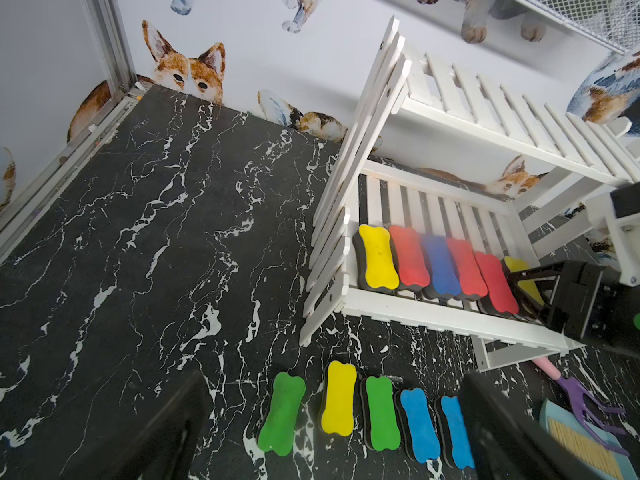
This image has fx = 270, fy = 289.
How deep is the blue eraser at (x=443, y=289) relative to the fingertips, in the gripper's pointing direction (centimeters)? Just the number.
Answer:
16.5
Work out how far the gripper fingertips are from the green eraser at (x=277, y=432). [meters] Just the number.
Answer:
0.247
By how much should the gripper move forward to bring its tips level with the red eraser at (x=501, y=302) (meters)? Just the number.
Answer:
0.171
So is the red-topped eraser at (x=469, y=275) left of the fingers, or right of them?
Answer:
right
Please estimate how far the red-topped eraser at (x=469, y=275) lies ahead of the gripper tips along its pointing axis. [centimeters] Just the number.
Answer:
18.9
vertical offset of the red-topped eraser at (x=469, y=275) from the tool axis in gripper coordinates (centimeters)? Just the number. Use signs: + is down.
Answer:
8.8
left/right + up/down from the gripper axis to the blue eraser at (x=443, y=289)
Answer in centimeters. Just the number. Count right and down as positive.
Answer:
(11.4, 8.7)
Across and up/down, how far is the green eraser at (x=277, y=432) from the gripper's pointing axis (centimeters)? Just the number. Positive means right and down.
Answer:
(-6.1, 21.6)
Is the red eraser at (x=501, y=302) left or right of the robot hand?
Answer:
right
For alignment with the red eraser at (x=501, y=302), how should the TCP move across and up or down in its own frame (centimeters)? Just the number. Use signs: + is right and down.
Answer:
(18.5, 10.9)
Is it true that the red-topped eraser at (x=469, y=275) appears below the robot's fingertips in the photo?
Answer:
no
